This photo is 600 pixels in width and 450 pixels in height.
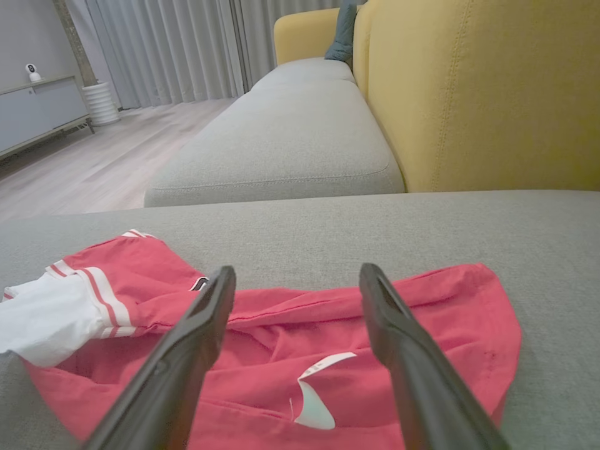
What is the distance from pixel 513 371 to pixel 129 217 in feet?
1.609

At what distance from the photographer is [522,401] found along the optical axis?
176 millimetres

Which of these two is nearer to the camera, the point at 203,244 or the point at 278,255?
the point at 278,255

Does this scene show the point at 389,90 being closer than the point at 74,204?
Yes

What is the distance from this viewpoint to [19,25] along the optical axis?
2.502m

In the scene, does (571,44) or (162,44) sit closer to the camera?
(571,44)

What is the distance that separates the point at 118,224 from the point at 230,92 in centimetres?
359.4

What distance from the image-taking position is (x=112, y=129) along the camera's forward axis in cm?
291.0

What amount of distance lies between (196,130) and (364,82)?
4.912 ft

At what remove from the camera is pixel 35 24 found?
104.82 inches

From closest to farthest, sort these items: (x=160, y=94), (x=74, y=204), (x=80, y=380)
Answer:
(x=80, y=380), (x=74, y=204), (x=160, y=94)

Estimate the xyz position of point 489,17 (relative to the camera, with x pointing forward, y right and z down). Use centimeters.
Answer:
(41.8, 24.7, -27.2)

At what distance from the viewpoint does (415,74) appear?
586 mm

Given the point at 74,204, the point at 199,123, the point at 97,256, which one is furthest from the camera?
the point at 199,123

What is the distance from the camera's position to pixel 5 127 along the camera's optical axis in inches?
79.63

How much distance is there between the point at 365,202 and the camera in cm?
41.6

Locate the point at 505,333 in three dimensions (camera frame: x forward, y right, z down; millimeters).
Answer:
(194, 133, 70)

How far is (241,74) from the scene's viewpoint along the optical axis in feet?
11.455

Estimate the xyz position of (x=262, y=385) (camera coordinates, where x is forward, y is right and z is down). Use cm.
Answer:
(17.3, -2.2, 9.4)

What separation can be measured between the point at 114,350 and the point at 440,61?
1.812 feet

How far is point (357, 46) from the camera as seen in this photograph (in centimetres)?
172.6

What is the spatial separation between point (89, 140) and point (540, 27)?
307.7 cm

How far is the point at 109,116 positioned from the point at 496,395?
12.404ft
